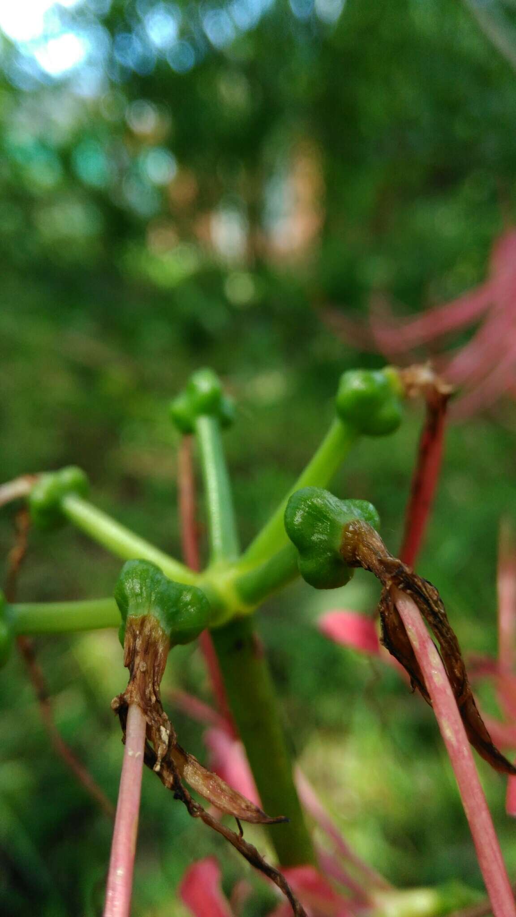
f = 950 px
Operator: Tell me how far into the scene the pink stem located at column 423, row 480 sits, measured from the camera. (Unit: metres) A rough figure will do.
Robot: It's 0.12 m away.
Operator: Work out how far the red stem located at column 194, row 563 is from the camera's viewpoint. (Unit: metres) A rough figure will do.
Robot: About 0.13 m from the camera.
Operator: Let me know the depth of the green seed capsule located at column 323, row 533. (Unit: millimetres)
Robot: Depth: 87 mm.
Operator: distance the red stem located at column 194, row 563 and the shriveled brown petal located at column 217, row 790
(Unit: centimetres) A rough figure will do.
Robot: Straight line: 5 cm.
